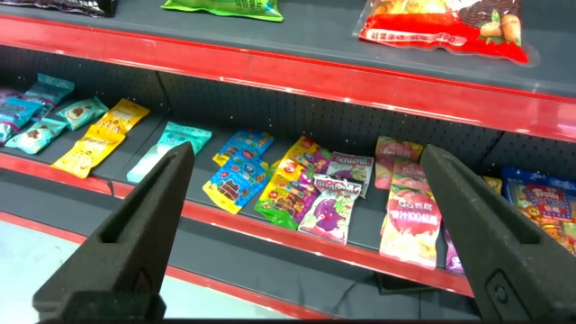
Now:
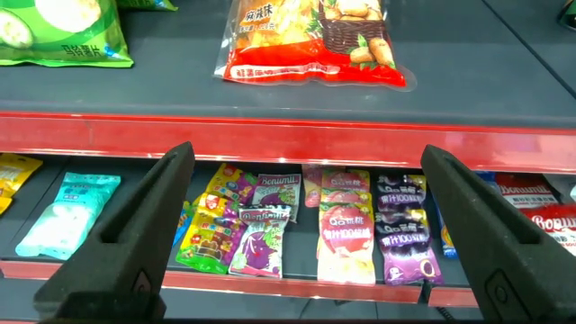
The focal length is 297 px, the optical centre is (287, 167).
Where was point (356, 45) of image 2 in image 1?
[489, 19]
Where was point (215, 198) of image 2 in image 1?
[293, 164]
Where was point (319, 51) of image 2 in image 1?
[452, 22]
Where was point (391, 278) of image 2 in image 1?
[453, 266]
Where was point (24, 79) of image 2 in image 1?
[201, 22]
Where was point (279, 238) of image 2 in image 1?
[349, 207]
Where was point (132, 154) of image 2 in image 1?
[278, 87]
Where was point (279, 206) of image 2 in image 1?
[351, 181]
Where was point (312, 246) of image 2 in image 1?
[377, 222]
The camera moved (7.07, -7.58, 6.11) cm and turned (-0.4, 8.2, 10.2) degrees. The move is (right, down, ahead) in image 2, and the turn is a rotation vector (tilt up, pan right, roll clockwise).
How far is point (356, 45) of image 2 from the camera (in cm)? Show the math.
In image 1: (489, 19)
Lens distortion: small
Without the rotation = (489, 19) rotated by (0.4, -8.2, -10.2) degrees = (406, 0)
Shift in x = 406 - 356 = 50 px
Pixels from centre = 406 - 287 = 119 px
Depth = (focal length * move right - pixels from centre * move ahead) / shift = (297 * 7.07 - 119 * 6.11) / 50 = (2099.79 - 727.09) / 50 = 1372.7 / 50 = 27.5 cm
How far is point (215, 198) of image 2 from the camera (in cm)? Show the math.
In image 1: (293, 164)
Lens distortion: small
Without the rotation = (293, 164) rotated by (0.4, -8.2, -10.2) degrees = (250, 165)
Shift in x = 250 - 215 = 35 px
Pixels from centre = 250 - 287 = -37 px
Depth = (focal length * move right - pixels from centre * move ahead) / shift = (297 * 7.07 - (-37) * 6.11) / 35 = (2099.79 - (-226.07)) / 35 = 2325.86 / 35 = 66.5 cm
